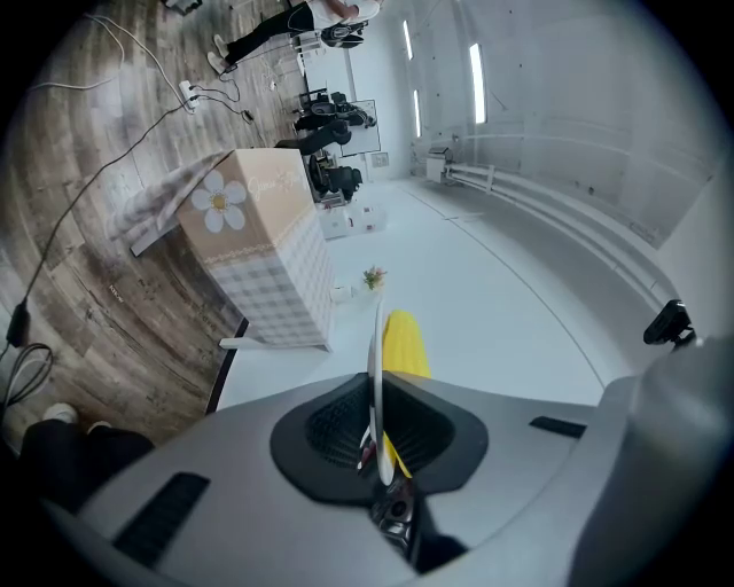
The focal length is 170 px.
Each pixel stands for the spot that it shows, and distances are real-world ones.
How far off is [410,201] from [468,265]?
1.90 metres

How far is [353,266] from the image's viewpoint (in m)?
1.41

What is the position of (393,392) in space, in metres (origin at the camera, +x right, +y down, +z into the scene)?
(0.013, 0.057, 0.086)

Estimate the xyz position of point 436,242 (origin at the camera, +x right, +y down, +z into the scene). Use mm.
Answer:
(621, -438, 1539)

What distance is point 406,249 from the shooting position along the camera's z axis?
4.963ft

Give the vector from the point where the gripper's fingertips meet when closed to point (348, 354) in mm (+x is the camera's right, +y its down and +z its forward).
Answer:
(-119, 279, 725)

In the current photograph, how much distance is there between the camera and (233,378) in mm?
766

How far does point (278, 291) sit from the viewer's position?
1.827ft

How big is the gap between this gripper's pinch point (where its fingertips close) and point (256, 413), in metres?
0.08

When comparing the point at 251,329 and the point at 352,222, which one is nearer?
the point at 251,329

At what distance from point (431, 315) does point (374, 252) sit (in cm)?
82.8

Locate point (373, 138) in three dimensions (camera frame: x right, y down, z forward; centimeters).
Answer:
(6.0, -298.6, 277.7)

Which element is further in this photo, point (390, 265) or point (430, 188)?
point (430, 188)

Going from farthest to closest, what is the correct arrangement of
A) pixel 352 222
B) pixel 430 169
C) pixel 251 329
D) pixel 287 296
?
pixel 430 169 > pixel 352 222 > pixel 251 329 > pixel 287 296

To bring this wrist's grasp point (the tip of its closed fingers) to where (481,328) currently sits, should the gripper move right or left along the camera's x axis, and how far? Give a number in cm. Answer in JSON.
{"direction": "right", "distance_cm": 59.0}

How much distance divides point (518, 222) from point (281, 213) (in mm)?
2527

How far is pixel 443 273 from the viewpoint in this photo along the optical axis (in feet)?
3.96

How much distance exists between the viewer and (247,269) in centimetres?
48.3

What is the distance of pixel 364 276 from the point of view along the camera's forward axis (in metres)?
1.29

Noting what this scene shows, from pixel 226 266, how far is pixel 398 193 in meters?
3.35

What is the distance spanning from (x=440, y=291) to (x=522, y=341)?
558mm

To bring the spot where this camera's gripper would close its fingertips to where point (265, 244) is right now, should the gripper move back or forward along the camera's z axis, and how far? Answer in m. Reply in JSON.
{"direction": "forward", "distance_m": 0.328}

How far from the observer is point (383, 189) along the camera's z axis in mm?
3511

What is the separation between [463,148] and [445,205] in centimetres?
143.5

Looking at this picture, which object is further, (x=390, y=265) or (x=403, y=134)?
(x=403, y=134)

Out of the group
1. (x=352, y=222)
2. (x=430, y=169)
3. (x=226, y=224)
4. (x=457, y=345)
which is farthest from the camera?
(x=430, y=169)

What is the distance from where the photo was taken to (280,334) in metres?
0.72
